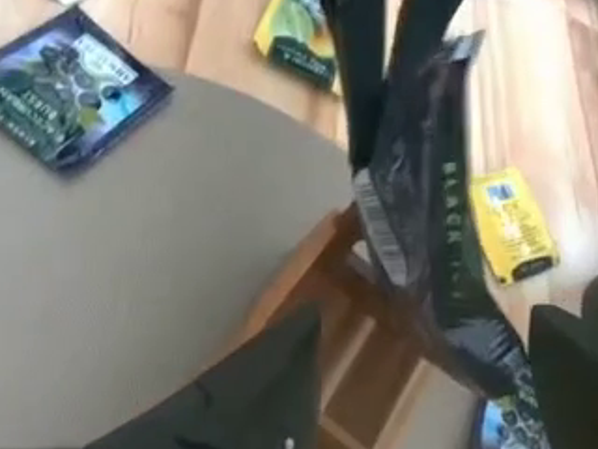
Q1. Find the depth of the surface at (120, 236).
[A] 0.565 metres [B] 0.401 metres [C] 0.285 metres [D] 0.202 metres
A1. C

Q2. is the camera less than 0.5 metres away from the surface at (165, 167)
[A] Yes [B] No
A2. A

